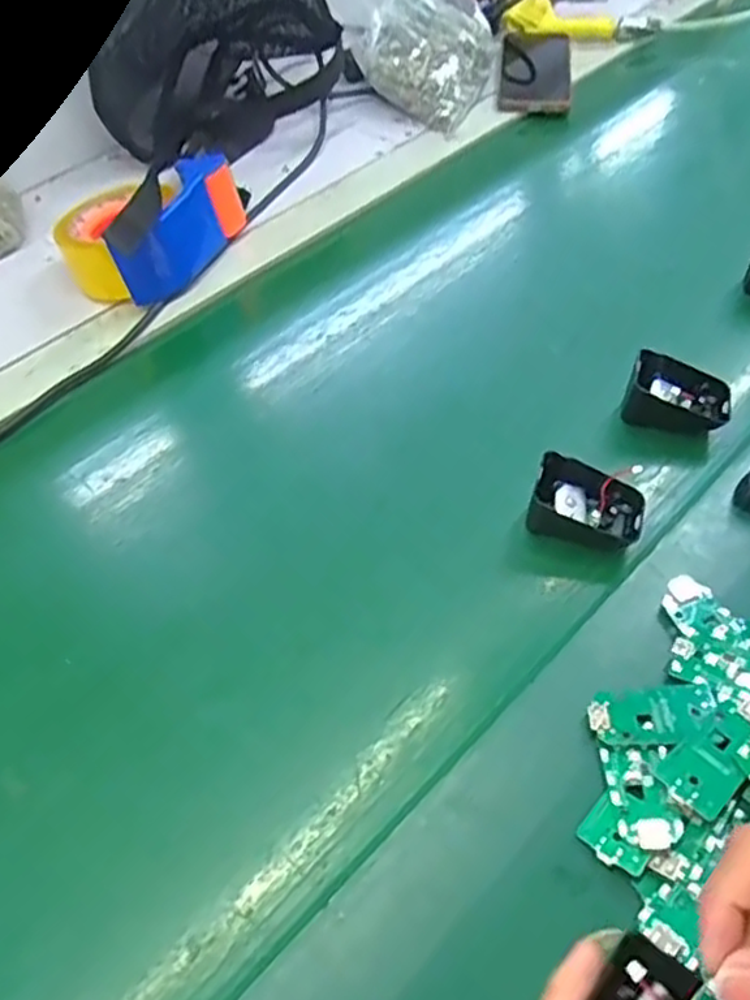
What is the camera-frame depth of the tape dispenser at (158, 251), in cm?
64.8
